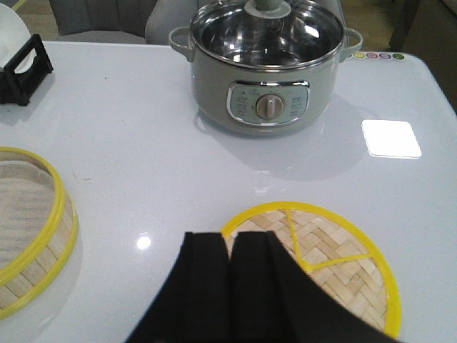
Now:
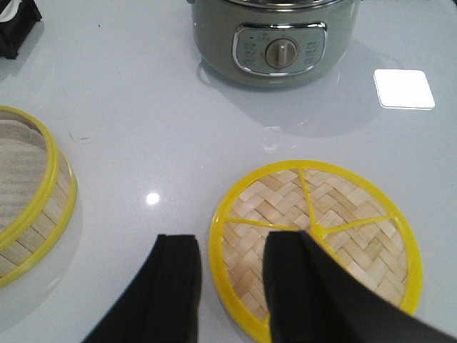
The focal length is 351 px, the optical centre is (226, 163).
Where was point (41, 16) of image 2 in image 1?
[52, 69]
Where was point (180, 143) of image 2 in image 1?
[176, 185]
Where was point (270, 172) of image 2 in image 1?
[260, 212]
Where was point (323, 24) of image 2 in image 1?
[306, 83]
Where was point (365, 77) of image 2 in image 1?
[347, 127]
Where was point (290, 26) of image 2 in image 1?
[277, 83]
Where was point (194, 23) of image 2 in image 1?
[193, 79]
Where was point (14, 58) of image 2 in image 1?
[26, 105]
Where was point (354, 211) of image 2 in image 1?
[337, 249]
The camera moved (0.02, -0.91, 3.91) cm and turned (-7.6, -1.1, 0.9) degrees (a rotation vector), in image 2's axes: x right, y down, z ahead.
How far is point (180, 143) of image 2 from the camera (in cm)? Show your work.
Same point in image 1: (176, 185)
Lens distortion: small
With the camera's turn undone = (176, 185) rotated by (7.6, 1.1, -0.9) degrees = (183, 139)
Parallax in y = 139 − 143 = -4 px, too small to triangulate
Depth by eye ≈ 48.8 cm
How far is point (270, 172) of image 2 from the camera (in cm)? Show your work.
Same point in image 1: (260, 212)
Lens distortion: small
With the camera's turn undone = (260, 212) rotated by (7.6, 1.1, -0.9) degrees = (267, 165)
Parallax in y = 165 − 172 = -7 px, too small to triangulate
Depth by eye ≈ 43.3 cm
